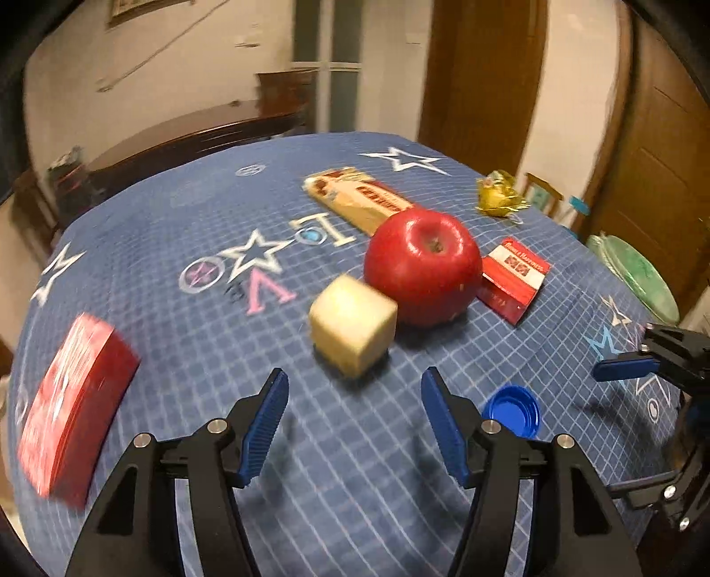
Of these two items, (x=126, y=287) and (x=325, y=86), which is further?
(x=325, y=86)

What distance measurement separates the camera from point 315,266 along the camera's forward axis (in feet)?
0.70

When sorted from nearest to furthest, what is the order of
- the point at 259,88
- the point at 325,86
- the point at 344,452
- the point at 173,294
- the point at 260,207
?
the point at 344,452, the point at 173,294, the point at 260,207, the point at 259,88, the point at 325,86

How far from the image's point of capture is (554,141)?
0.92 metres

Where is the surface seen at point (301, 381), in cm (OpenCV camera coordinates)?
(-3.1, 4.5, 14.8)

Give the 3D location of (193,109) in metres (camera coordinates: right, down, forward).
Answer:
(-1.066, -1.273, 1.221)

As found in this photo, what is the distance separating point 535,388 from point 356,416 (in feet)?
0.41

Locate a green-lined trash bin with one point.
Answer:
(634, 275)

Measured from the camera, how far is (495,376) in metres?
0.16

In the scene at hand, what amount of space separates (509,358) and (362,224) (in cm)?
17.1

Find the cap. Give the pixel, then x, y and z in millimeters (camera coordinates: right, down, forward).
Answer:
(512, 411), at (98, 67, 139)

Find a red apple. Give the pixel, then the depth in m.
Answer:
(424, 266), 0.145 m

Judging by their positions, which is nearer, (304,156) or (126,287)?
(126,287)

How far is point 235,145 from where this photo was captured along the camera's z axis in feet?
2.30

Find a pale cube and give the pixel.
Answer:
(353,326)

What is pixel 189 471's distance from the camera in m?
0.05

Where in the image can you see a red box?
(71, 404)

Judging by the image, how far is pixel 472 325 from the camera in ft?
0.61

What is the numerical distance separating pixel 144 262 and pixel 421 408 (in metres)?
0.27

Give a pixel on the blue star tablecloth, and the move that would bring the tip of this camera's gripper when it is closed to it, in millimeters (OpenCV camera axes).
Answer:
(186, 231), offset (-179, -110, 112)

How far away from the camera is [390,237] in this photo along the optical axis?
6.07 inches

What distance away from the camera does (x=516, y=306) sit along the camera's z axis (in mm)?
180

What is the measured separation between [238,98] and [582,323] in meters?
2.06
